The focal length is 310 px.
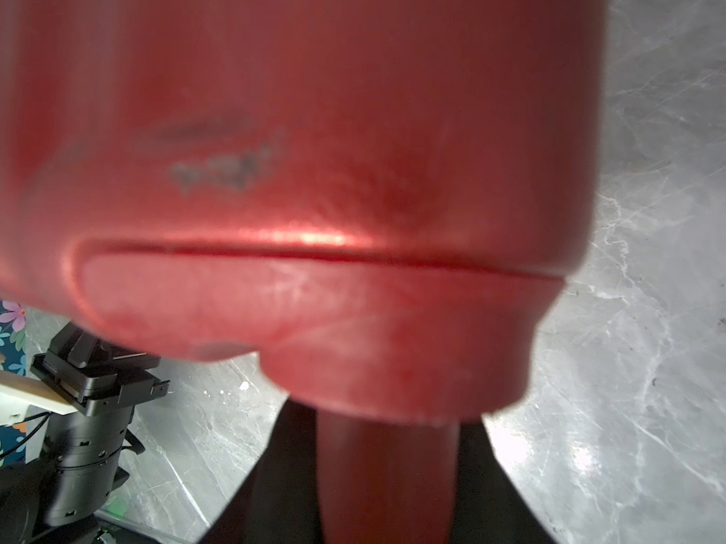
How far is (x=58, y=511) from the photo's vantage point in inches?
10.43

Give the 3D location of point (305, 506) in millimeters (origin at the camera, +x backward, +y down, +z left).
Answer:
(-63, 44, 11)

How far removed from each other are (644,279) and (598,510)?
16.9 centimetres

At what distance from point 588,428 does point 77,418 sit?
41.2cm

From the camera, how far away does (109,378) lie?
0.861 feet

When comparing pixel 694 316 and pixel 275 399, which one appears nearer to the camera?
pixel 694 316

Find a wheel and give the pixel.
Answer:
(388, 489)

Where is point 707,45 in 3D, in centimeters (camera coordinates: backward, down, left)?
(-20.3, -15.2, -24.6)

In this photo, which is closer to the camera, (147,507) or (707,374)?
(707,374)

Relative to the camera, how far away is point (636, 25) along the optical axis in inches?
8.60

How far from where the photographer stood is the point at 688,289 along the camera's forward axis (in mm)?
210

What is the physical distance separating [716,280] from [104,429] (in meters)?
0.488

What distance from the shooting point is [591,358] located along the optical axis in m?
0.233

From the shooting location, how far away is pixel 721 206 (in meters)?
0.202

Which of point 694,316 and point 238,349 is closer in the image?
point 238,349

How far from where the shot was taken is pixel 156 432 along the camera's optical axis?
426 mm

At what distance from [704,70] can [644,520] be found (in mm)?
310

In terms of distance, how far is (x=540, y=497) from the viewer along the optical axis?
0.249 meters
